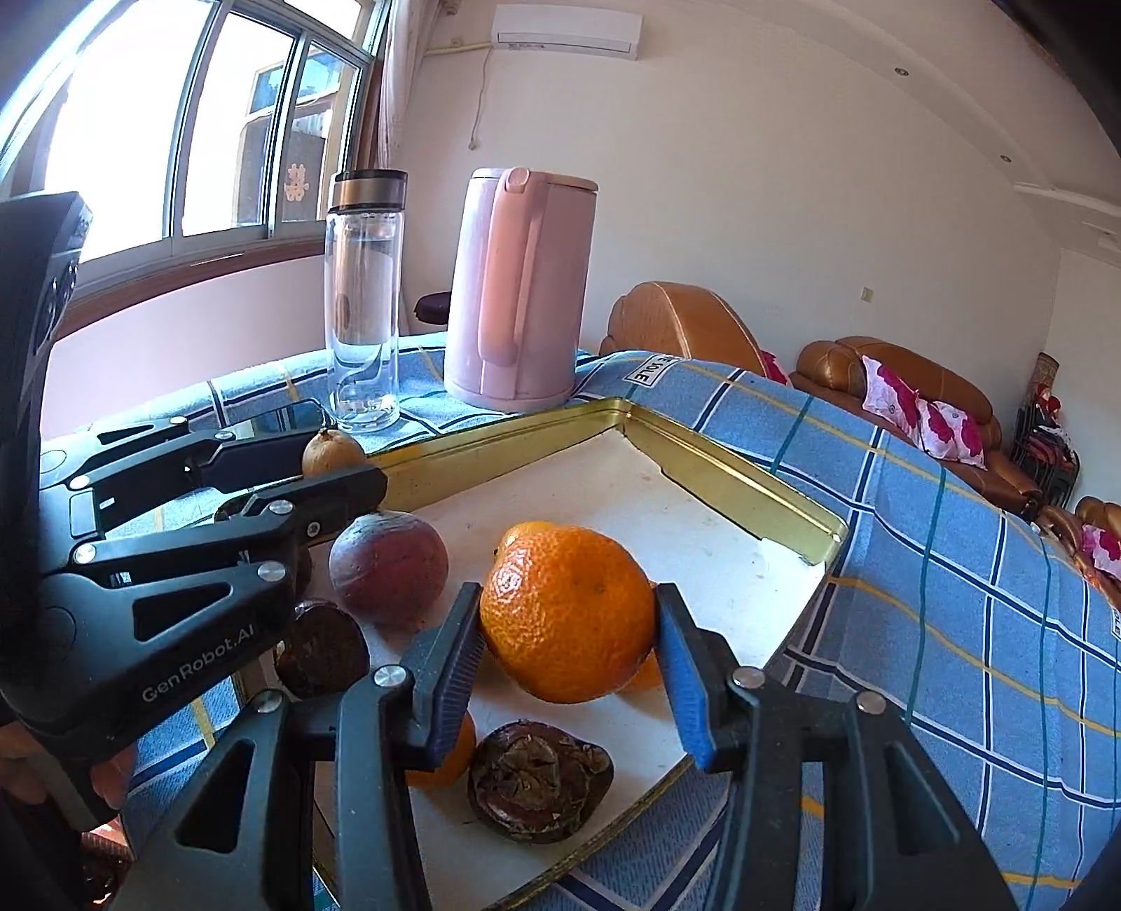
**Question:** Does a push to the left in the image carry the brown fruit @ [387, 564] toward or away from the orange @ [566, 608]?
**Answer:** away from

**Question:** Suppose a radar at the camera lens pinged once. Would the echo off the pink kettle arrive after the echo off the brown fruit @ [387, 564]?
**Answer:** yes

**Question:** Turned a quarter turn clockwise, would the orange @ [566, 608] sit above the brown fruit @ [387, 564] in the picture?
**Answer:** no

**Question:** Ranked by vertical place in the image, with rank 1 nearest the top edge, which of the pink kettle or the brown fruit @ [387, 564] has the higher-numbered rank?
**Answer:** the brown fruit

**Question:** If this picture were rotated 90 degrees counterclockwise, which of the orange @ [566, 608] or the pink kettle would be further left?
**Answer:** the pink kettle

